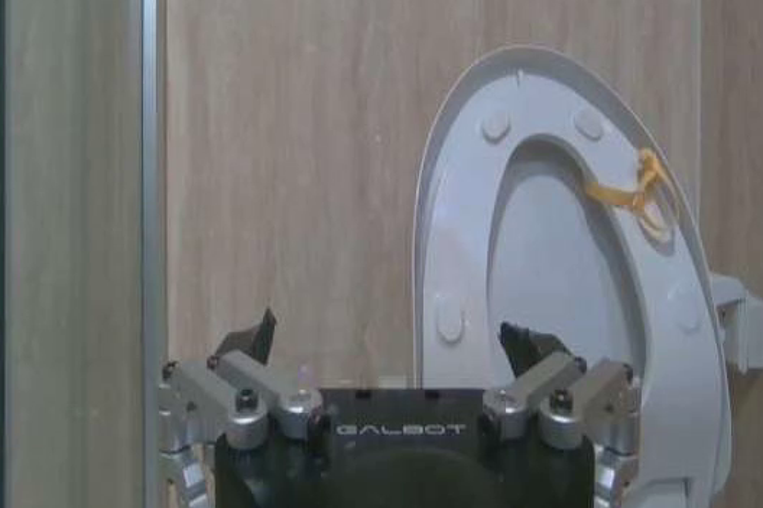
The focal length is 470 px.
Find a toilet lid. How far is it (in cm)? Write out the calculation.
Position in the image: (513, 243)
Edge pixels: (414, 281), (707, 281)
Span in the image = 707 - 414 = 293 px
True span ≈ 35.8 cm
Depth = focal length × true span / span in the image = 470 × 35.8 / 293 = 57.4 cm
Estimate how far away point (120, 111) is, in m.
0.775
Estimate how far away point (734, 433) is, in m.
0.853
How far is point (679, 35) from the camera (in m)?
0.929
